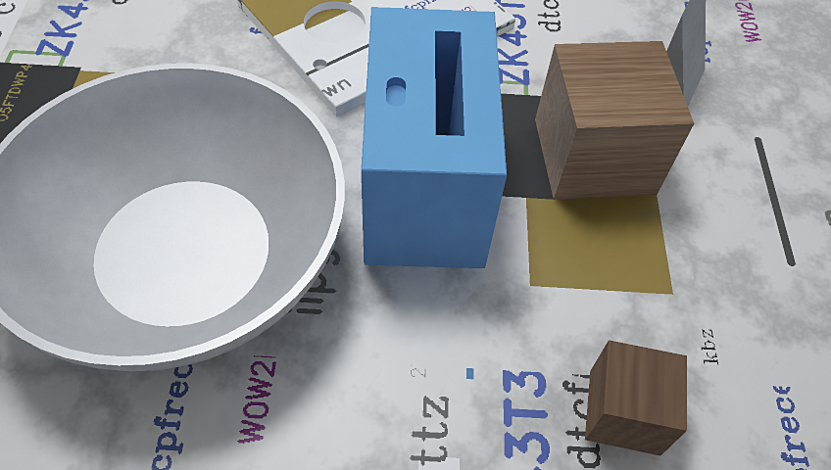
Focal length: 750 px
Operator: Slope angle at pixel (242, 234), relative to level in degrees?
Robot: 0
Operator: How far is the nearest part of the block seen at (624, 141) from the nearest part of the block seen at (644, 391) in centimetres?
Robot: 9
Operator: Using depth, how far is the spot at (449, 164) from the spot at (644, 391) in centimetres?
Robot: 12
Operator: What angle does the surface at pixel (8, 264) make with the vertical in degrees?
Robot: 33
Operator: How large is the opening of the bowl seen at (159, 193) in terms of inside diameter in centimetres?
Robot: 15
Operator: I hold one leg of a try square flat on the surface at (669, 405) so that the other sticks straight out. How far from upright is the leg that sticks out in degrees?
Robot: 0
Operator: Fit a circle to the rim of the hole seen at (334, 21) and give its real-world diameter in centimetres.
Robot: 4
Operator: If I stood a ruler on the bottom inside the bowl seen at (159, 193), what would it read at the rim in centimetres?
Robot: 4
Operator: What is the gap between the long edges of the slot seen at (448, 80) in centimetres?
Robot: 1
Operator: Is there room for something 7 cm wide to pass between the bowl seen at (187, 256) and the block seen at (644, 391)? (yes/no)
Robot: Yes
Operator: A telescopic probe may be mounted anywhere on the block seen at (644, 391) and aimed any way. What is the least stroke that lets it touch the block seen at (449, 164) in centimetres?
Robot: 7
